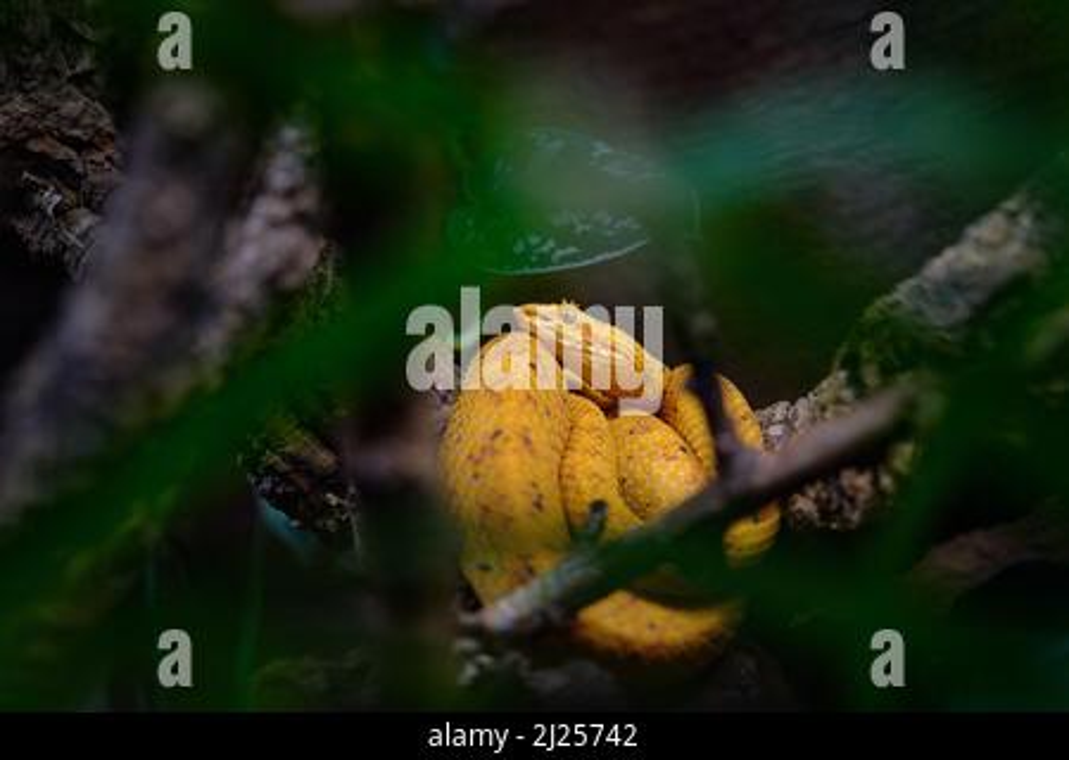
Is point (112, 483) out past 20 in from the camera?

nope

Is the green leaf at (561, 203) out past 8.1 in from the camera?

yep

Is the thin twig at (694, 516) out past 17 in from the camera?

nope

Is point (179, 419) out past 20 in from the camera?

nope

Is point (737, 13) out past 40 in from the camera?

nope

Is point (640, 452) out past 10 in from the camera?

yep

